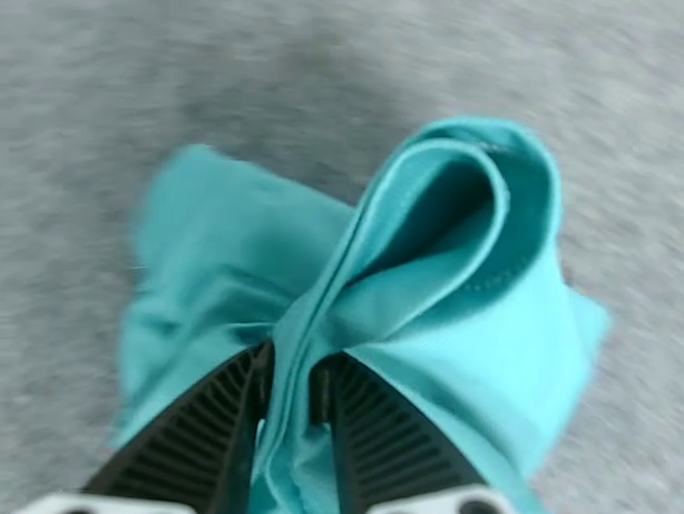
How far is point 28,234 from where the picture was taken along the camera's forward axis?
0.822 feet

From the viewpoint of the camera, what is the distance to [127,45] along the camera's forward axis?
0.856 ft

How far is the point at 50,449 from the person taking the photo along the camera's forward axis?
0.236 meters

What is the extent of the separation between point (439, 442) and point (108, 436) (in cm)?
20.0

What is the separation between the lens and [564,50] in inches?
9.64

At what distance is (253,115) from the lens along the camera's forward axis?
250 millimetres

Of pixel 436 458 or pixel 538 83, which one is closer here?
pixel 436 458

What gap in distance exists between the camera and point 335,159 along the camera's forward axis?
0.245 meters

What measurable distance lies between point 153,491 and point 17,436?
0.670ft

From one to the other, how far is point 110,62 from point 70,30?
29mm

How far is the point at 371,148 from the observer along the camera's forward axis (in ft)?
0.804

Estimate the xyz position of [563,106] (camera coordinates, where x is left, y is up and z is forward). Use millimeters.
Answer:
(-105, 71, 242)

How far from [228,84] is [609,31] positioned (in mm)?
187

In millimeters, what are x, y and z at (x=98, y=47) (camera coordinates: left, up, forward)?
(126, 108, 262)

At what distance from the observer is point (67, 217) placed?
0.251 meters

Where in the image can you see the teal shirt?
[437,283]

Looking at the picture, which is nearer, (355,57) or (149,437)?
(149,437)
